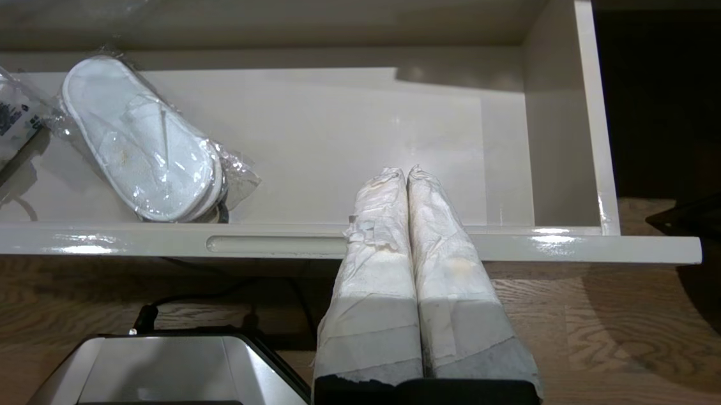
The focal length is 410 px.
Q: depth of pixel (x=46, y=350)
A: 86.9 centimetres
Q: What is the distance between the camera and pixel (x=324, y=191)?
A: 50.8 centimetres
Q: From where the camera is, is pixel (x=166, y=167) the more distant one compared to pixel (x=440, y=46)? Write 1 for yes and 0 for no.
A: 0
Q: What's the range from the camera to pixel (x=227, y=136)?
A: 53.5 centimetres
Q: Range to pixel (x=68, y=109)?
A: 53.0 centimetres
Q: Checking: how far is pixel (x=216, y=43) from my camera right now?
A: 55.1 centimetres
